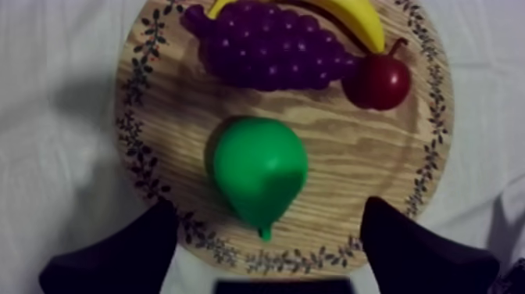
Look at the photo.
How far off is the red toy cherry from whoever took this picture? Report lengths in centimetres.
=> Approximately 22.4 cm
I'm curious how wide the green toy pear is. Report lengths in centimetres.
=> Approximately 6.6 cm
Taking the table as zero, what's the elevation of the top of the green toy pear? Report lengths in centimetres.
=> Approximately 6.0 cm
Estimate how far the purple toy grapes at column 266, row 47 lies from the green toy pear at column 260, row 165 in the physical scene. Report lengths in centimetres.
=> Approximately 8.1 cm
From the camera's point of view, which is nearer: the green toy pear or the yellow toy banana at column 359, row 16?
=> The green toy pear
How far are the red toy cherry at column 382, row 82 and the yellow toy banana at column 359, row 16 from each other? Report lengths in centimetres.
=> Approximately 6.0 cm
